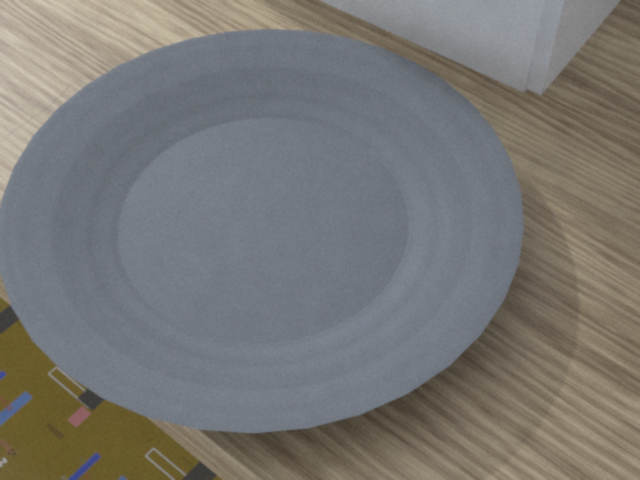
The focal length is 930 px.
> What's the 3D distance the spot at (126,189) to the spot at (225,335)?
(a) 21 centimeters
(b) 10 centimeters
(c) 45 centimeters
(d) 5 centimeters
(b)
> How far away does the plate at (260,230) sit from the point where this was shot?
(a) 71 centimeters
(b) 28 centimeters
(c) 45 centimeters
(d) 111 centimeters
(c)
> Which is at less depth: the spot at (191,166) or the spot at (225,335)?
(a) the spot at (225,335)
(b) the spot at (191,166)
(a)
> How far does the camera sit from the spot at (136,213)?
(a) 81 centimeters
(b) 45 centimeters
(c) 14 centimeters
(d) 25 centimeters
(b)
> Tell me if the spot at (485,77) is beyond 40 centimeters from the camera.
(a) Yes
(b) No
(a)
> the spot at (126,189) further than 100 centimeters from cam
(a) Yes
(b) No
(b)
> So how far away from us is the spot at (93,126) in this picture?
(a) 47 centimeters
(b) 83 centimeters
(a)
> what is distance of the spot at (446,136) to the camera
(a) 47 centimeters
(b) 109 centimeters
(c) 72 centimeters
(a)
